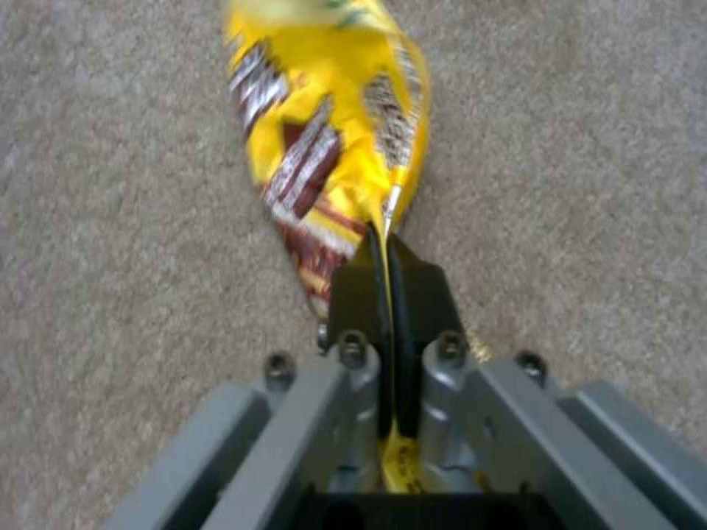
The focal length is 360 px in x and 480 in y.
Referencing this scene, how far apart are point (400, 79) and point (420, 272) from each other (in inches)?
2.37

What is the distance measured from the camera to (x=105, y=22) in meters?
0.16

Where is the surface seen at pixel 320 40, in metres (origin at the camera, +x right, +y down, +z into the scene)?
(-0.014, -0.068, 0.142)

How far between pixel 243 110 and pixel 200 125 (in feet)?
0.06

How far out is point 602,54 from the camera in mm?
155

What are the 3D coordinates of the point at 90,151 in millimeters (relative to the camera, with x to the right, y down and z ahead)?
(-107, -36, 144)

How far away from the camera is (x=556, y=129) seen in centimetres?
14.7

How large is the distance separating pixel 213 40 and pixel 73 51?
0.198 feet

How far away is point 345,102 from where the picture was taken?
138 mm

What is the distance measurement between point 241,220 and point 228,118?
0.04m

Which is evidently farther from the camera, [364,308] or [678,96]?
[678,96]

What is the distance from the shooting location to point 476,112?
0.488 ft

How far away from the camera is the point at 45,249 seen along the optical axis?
13.6cm

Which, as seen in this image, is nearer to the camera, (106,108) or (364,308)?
(364,308)

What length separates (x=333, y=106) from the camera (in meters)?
0.14

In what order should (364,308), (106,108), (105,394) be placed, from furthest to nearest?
1. (106,108)
2. (105,394)
3. (364,308)

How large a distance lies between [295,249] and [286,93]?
0.158 feet

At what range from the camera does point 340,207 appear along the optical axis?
133mm

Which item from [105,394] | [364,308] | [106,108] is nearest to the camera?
[364,308]

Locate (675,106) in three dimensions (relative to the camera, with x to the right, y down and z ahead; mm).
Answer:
(134, -51, 149)

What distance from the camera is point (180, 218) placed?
0.456 ft

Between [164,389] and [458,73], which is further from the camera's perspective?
[458,73]

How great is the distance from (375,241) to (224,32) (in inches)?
3.98
